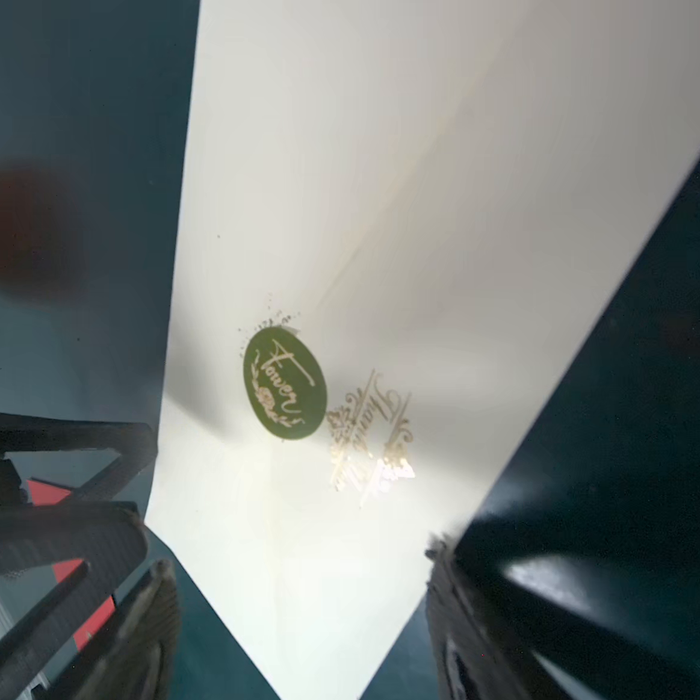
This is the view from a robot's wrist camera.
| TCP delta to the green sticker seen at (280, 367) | Left 0.004 meters, up 0.034 meters, forward 0.038 meters. |
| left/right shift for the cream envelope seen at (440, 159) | Right 0.027 meters. |
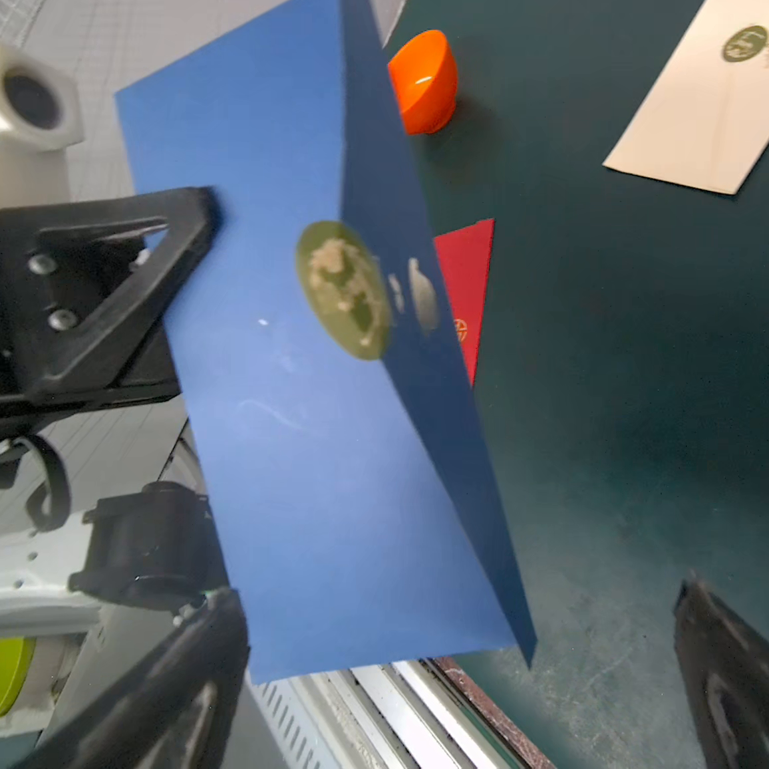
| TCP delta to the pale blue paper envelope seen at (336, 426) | Left 0.036 meters, up 0.010 meters, forward 0.051 meters. |
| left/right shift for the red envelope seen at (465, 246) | Right 0.010 meters. |
